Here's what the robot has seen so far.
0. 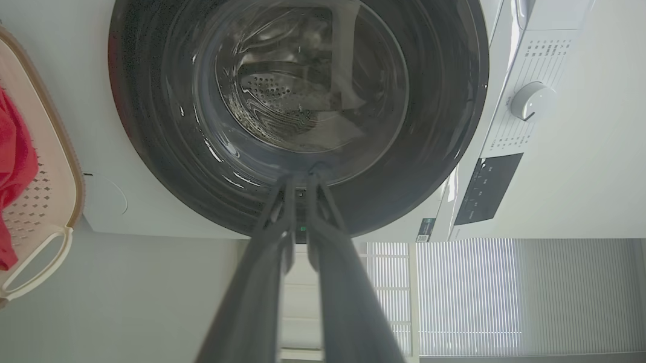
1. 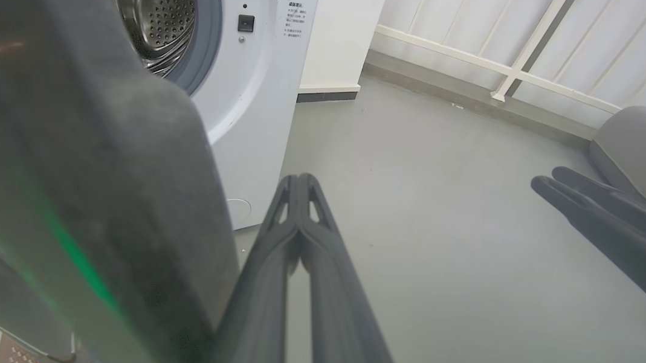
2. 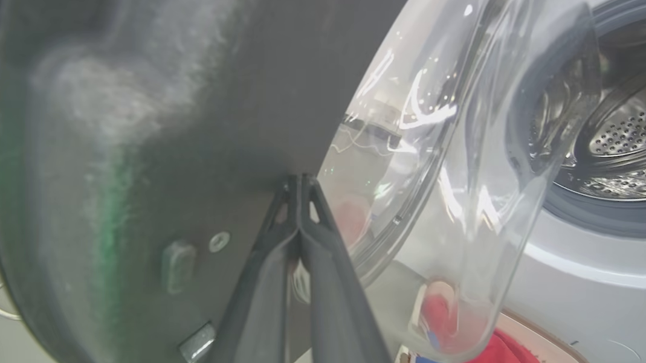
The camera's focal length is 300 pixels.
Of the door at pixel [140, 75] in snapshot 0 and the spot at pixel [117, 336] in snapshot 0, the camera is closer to the door at pixel [140, 75] in snapshot 0.
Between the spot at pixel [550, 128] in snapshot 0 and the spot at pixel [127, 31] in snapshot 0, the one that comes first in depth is the spot at pixel [127, 31] in snapshot 0.
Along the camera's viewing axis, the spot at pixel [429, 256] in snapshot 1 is 816 millimetres out.
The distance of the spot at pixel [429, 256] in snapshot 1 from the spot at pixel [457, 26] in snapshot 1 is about 1485 millimetres.
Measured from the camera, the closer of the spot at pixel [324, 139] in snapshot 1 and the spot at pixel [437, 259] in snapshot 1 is the spot at pixel [437, 259] in snapshot 1.
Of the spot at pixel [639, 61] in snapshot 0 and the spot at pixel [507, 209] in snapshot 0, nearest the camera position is the spot at pixel [639, 61] in snapshot 0.
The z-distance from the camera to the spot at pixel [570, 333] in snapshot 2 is 555 millimetres.
